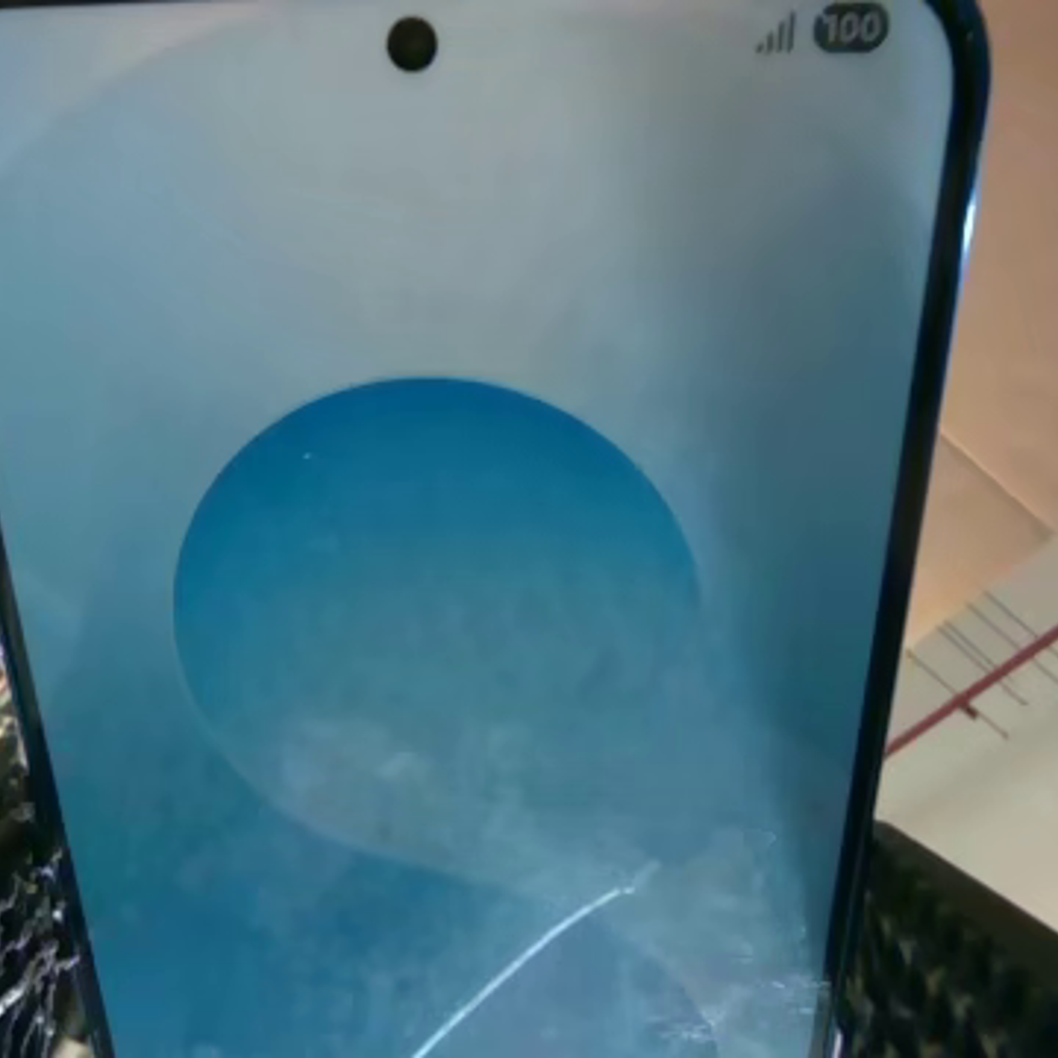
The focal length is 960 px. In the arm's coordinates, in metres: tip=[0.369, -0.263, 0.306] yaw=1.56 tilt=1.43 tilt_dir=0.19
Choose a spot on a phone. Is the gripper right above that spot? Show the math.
Phone: pixel (442, 289)
Where the gripper would land: (443, 868)
Gap right in the image: about 0.044 m
Gap up in the image: about 0.011 m
Image right, in the arm's axes = (cos(yaw), sin(yaw)) = (cos(1.56), sin(1.56)) = (0.011, 1.000)
Image up, in the arm's axes = (-sin(yaw), cos(yaw)) = (-1.000, 0.011)
Move = gap right * image right + gap up * image up = 0.044 * (0.011, 1.000) + 0.011 * (-1.000, 0.011) = (-0.011, 0.044) m
New position = tip + move = (0.369, -0.263) + (-0.011, 0.044) = (0.358, -0.219) m
Distance to move = sqrt((-0.011)^2 + 0.044^2) = 0.045 m
Lined up (within 0.02 m)? 0.045 >= 0.02, so no
